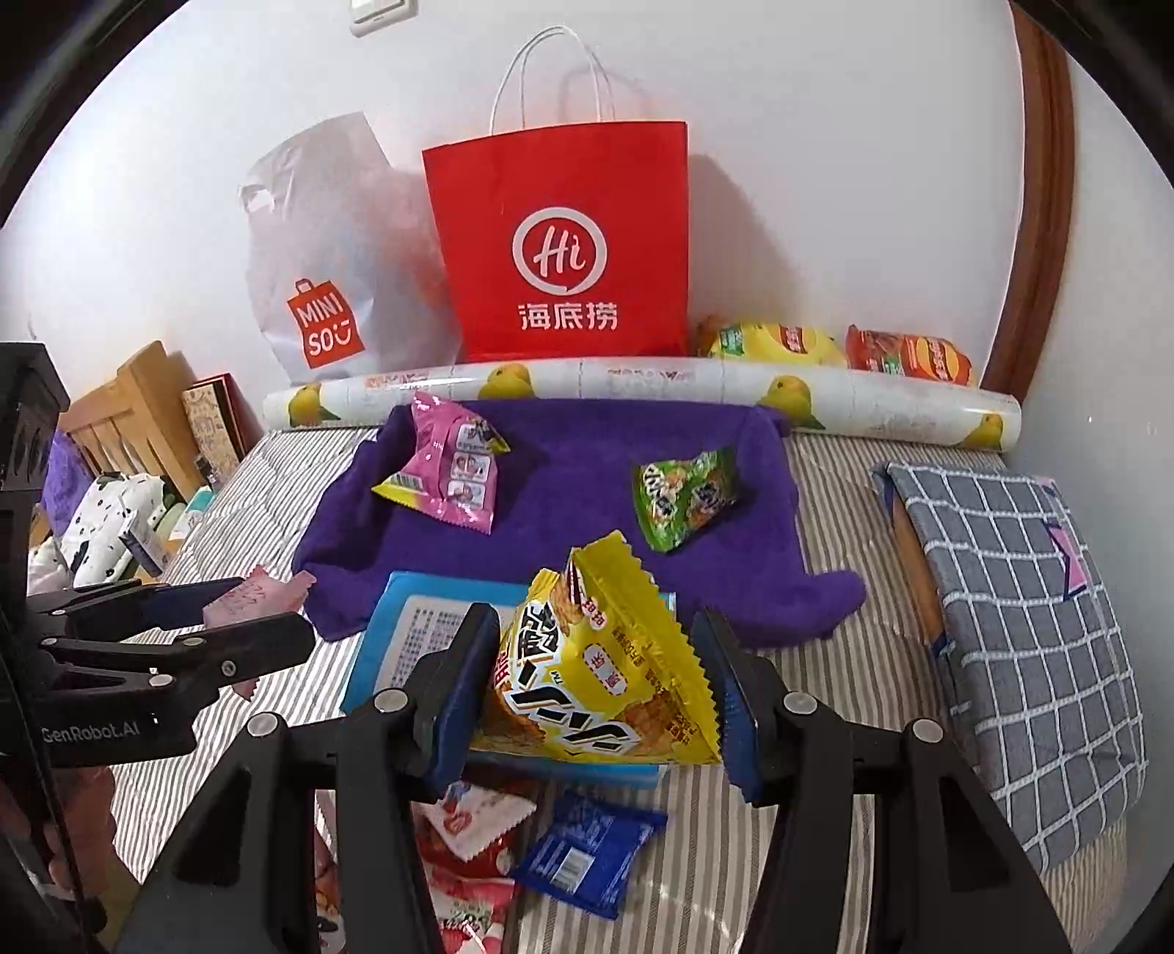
If the dark blue wrapper and the pink pouch were towed in a line straight toward the camera, would the dark blue wrapper be in front?
yes
If every pixel's y is replaced by the image height minus y, which side of the dark blue wrapper does the blue tissue pack land on, left or right?
left
Which of the pink pouch or the dark blue wrapper could the wrist camera touch with a shorter straight move?
the dark blue wrapper
Would pushing the blue tissue pack toward the dark blue wrapper send it rightward in this image?
yes
